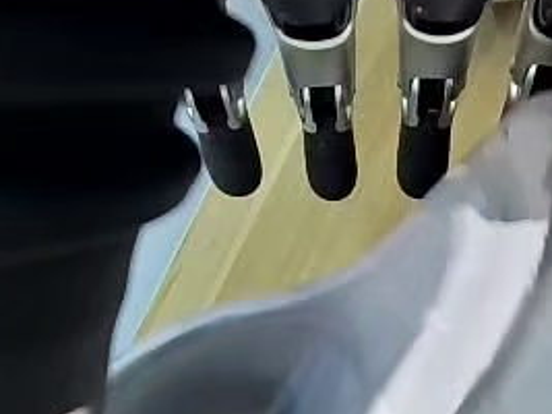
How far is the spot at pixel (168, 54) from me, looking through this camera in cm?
Approximately 5.9 centimeters
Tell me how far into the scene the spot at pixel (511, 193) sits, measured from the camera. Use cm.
Approximately 9.8 centimeters
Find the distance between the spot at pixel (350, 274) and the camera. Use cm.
Approximately 14.1 centimeters
